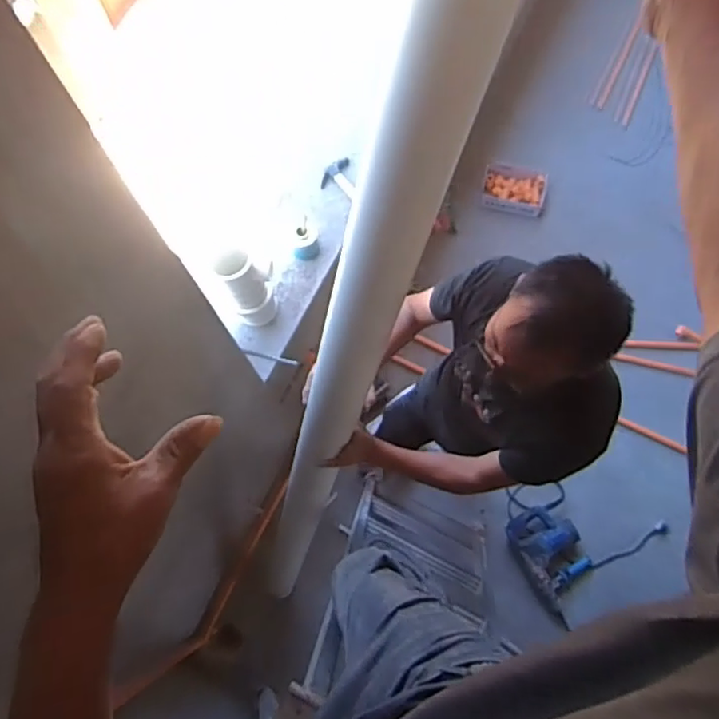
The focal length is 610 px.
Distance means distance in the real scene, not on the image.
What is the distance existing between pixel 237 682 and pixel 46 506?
2245 mm

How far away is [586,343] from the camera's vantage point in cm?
91.1

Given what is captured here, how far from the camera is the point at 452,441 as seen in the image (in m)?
1.569

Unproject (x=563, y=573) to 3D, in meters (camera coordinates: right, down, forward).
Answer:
(0.789, 0.826, 2.357)

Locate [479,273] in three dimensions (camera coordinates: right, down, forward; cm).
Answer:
(24.3, -17.4, 123.4)

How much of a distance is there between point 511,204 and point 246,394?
168.3 centimetres

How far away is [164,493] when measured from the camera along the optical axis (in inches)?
13.81

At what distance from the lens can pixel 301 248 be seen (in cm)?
181.9

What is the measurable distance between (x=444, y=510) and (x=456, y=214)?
133.8 cm

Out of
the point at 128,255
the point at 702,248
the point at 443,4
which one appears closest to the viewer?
the point at 702,248

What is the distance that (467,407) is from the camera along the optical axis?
4.593 feet

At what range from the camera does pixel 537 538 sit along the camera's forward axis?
7.882 ft

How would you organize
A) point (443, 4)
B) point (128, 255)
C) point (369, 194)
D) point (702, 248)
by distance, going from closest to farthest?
1. point (702, 248)
2. point (443, 4)
3. point (369, 194)
4. point (128, 255)

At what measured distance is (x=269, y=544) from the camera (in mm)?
2360

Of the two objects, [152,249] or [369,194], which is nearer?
[369,194]

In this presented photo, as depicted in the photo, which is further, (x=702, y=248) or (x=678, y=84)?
(x=678, y=84)

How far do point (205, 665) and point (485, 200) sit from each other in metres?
2.280

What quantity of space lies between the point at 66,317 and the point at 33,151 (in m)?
0.201

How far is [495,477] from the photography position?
129.4 cm

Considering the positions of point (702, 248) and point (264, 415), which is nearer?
point (702, 248)

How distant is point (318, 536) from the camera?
7.788ft

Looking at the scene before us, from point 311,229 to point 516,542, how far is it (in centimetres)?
150.2

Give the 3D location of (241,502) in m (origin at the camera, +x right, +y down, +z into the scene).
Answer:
(-0.402, 0.489, 2.079)
